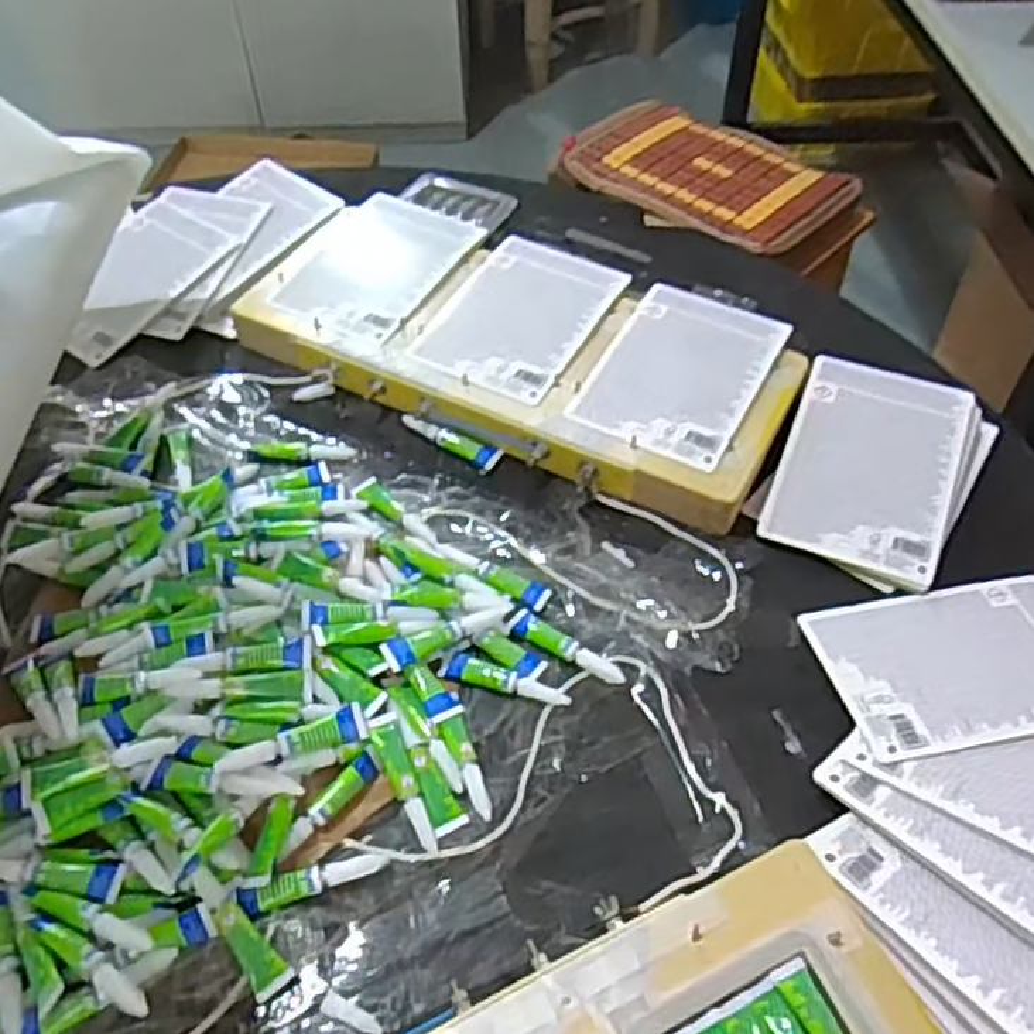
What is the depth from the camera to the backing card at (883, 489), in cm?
67.7
